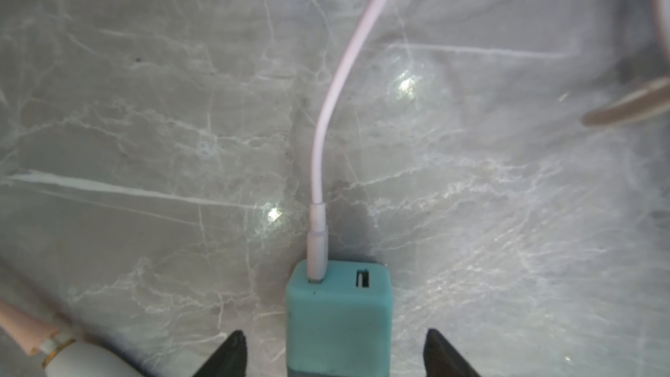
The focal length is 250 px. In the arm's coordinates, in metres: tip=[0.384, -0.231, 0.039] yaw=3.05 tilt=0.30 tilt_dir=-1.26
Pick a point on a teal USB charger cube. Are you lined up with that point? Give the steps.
Teal USB charger cube: pixel (338, 310)
Where the gripper would land: (337, 343)
Offset right in the image ≈ 0.001 m
Offset up in the image ≈ 0.013 m
Image right, in the arm's axes = (cos(yaw), sin(yaw)) = (cos(3.05), sin(3.05)) = (-0.996, 0.091)
Image up, in the arm's axes = (-sin(yaw), cos(yaw)) = (-0.091, -0.996)
Move = offset right × image right + offset up × image up = 0.001 × (-0.996, 0.091) + 0.013 × (-0.091, -0.996) = (-0.002, -0.013) m
New position = tip + move = (0.384, -0.231) + (-0.002, -0.013) = (0.382, -0.244) m
Distance to move = √((-0.002)² + (-0.013)²) = 0.013 m
Lined up (within 0.02 m)? 0.013 < 0.02, so yes
